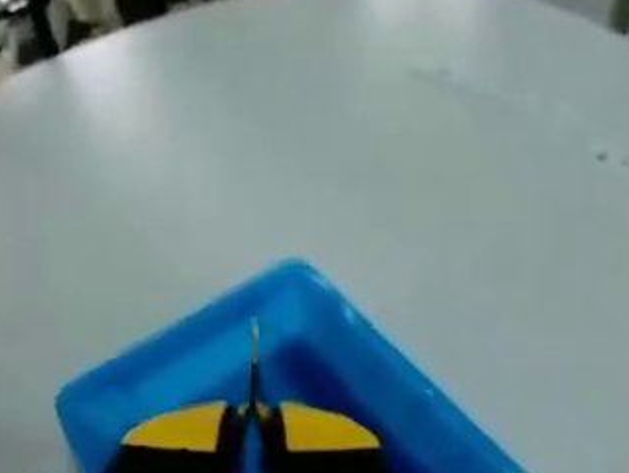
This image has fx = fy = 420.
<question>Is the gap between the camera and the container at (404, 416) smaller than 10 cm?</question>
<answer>no</answer>
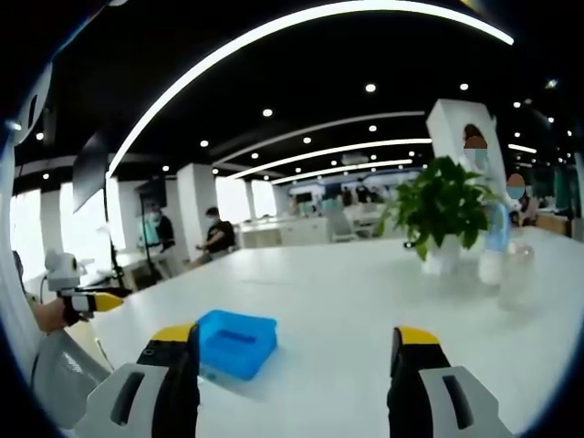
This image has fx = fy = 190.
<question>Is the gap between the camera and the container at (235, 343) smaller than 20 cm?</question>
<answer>no</answer>
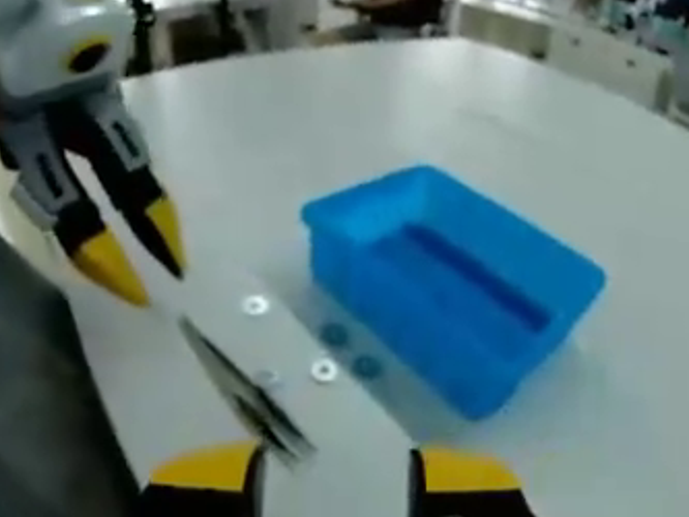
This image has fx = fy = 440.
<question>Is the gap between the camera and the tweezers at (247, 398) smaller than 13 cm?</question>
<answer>no</answer>
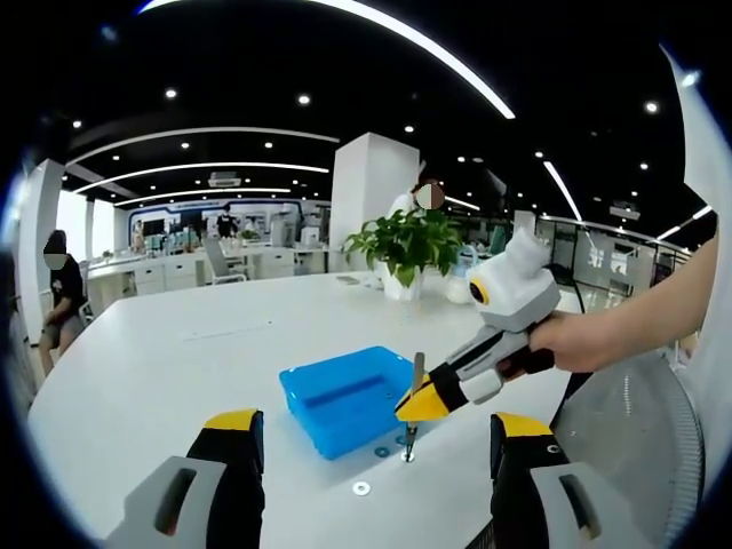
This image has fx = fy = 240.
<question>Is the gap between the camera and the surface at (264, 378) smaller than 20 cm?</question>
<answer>no</answer>
